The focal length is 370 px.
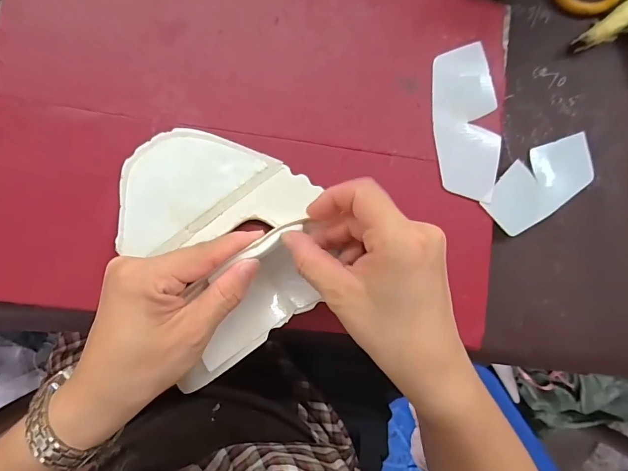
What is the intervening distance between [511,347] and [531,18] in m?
0.31

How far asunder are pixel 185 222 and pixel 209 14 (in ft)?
0.55

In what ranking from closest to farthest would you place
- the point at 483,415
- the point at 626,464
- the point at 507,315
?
the point at 483,415 → the point at 507,315 → the point at 626,464

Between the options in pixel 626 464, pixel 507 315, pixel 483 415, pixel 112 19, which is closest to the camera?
pixel 483 415

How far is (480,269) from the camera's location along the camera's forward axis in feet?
1.03

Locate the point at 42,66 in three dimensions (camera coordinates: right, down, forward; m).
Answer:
(-0.199, -0.123, 0.262)

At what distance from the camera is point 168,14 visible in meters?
0.28

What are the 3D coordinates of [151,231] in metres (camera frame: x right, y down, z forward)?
(-0.121, -0.003, 0.268)

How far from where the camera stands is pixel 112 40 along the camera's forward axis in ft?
0.89

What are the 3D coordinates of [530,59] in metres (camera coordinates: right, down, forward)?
(0.204, -0.167, 0.352)

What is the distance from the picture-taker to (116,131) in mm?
271

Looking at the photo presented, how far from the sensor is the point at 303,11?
0.977 ft

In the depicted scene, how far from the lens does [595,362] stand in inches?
13.76

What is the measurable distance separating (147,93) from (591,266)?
16.32 inches

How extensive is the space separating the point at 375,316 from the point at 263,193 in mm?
141

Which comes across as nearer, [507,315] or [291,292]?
[291,292]

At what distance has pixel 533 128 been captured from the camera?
0.35 m

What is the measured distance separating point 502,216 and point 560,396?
2.681ft

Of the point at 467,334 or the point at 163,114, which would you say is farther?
the point at 467,334

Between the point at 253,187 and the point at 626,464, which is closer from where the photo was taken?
the point at 253,187

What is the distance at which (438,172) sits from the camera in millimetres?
313

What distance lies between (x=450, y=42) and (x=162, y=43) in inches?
9.40

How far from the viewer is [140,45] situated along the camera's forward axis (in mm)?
275
